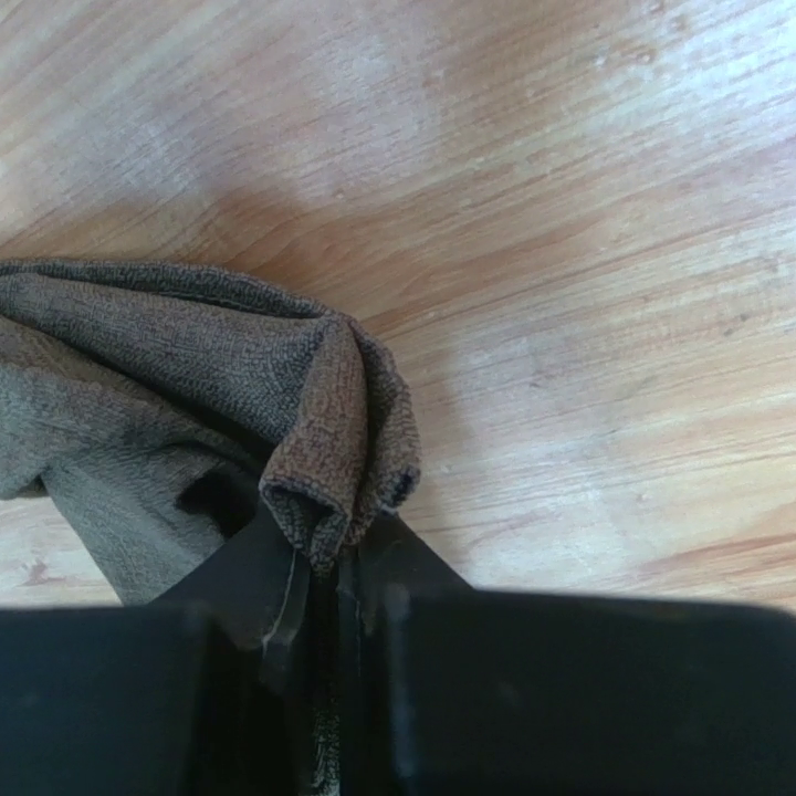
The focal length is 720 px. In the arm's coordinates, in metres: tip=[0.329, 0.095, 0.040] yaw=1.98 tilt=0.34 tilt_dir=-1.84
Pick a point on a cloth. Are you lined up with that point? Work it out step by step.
Cloth: pixel (176, 396)
Spot straight below the gripper: (355, 398)
Error right in the picture ≈ -0.031 m
Error up in the picture ≈ 0.016 m
Picture right, in the arm's axes = (cos(yaw), sin(yaw)) = (cos(1.98), sin(1.98)) = (-0.398, 0.917)
Picture up, in the arm's axes = (-sin(yaw), cos(yaw)) = (-0.917, -0.398)
Move = error right · picture right + error up · picture up = -0.031 · (-0.398, 0.917) + 0.016 · (-0.917, -0.398) = (-0.002, -0.035) m
Target = tip + move = (0.329, 0.095) + (-0.002, -0.035) = (0.327, 0.060) m
Distance to move = √((-0.002)² + (-0.035)²) = 0.035 m
Lined up (within 0.02 m)? 0.035 ≥ 0.02, so no
